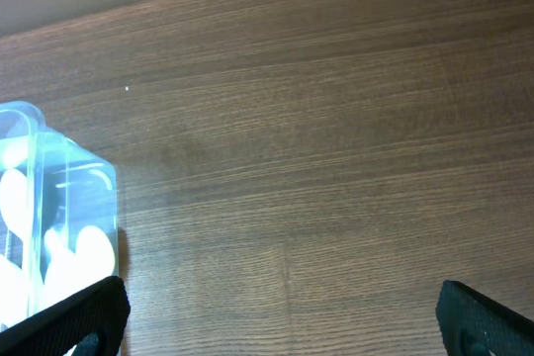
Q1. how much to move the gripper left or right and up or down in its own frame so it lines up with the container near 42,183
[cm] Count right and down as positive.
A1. [-22, 6]

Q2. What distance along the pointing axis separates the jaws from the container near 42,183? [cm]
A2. 19

